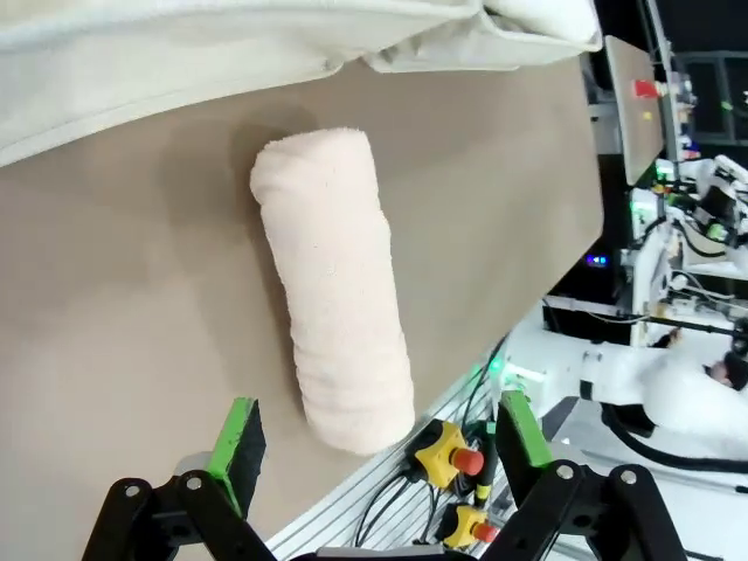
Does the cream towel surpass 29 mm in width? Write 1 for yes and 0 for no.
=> 1
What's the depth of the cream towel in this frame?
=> 240 mm
